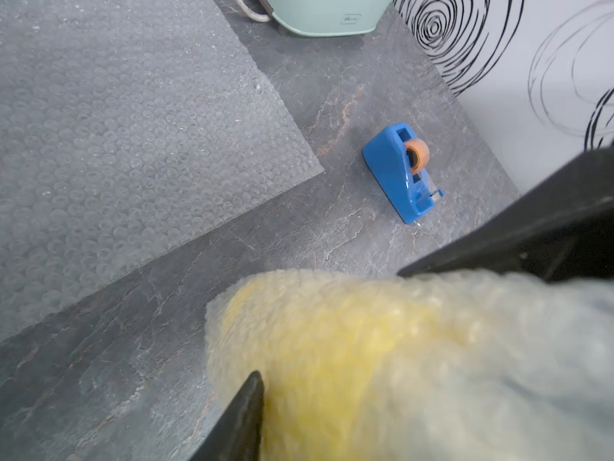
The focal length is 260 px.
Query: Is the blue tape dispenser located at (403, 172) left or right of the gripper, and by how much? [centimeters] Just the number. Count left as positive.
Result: -10.7
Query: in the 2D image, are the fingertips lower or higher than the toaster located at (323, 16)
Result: lower
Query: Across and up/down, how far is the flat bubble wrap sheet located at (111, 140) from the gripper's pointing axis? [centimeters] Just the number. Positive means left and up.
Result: [16.9, 5.6]
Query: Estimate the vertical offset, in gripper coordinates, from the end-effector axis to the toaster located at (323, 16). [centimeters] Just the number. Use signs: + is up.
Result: 17.3
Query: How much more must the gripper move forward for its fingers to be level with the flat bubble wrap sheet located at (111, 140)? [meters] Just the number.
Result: 0.159
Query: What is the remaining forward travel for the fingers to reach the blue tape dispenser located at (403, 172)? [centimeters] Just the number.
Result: 25.7
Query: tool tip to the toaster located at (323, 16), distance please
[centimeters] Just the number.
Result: 40.0
